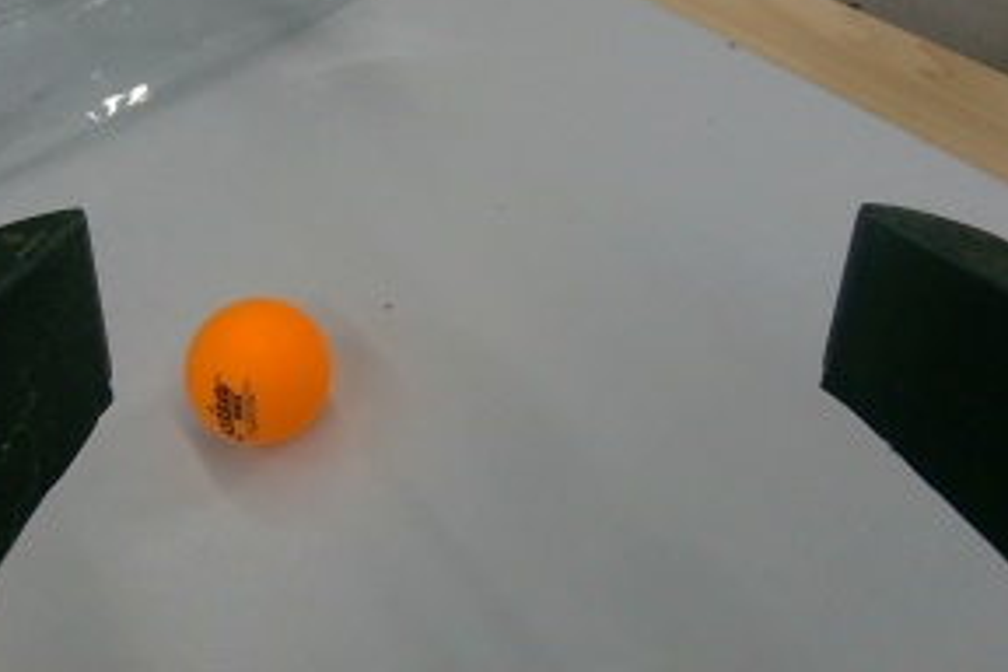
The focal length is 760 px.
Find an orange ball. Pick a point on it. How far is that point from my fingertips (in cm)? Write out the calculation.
Where the fingertips would meet: pixel (472, 296), depth ≈ 11.2 cm
Orange ball: pixel (257, 351), depth ≈ 19.6 cm
Ahead = object depth - fingertip depth = 19.6 - 11.2 = 8.4 cm
Right of the fingertips ≈ -4.9 cm
Down from the fingertips ≈ 1.9 cm
Distance = sqrt(ahead^2 + right^2 + down^2) = sqrt(8.4^2 + (-4.9)^2 + 1.9^2) = 9.9 cm
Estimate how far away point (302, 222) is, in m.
0.28
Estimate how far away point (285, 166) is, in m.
0.30
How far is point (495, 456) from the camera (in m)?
0.21
